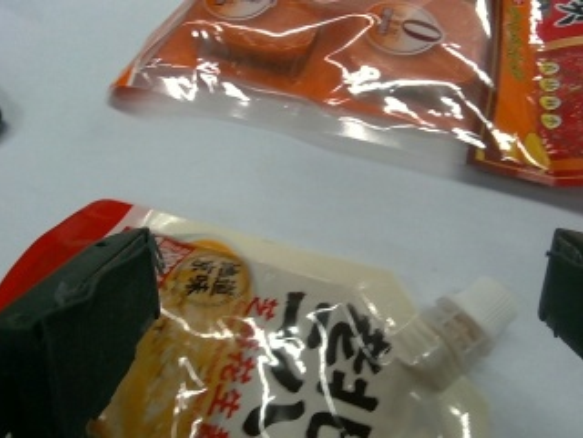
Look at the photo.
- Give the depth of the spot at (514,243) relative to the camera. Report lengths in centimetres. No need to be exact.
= 15
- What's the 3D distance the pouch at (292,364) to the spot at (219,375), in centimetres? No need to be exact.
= 2
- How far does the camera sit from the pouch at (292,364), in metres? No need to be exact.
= 0.12
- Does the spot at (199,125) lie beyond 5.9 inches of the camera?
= Yes.
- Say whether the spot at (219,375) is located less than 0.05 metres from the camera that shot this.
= No.
